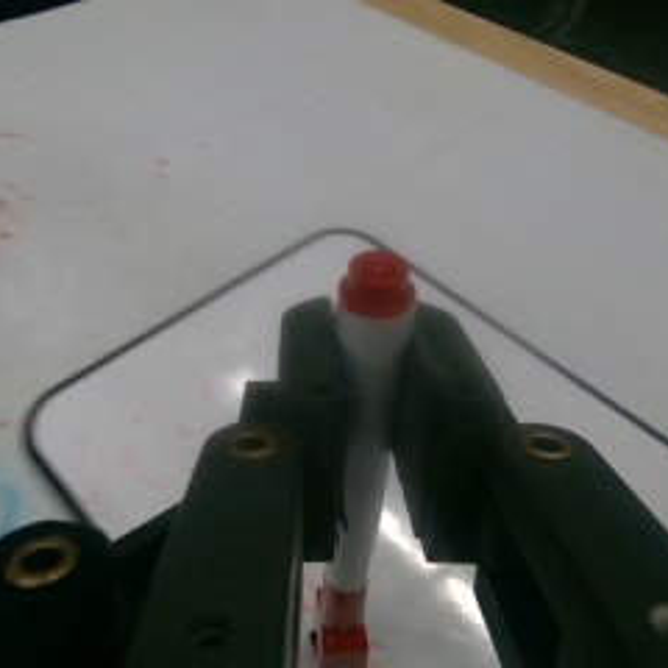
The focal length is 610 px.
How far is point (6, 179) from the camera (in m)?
0.285
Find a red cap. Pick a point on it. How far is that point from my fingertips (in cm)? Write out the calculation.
Where the fingertips would meet: at (361, 368), depth ≈ 11.2 cm
Red cap: at (377, 293), depth ≈ 8.9 cm
Ahead = object depth - fingertip depth = 8.9 - 11.2 = -2.3 cm
Right of the fingertips ≈ 0.0 cm
Down from the fingertips ≈ -1.2 cm
Total distance = √(ahead² + right² + down²) = √((-2.3)² + 0.0² + (-1.2)²) = 2.6 cm
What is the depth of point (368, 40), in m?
0.404
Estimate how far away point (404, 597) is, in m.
0.168
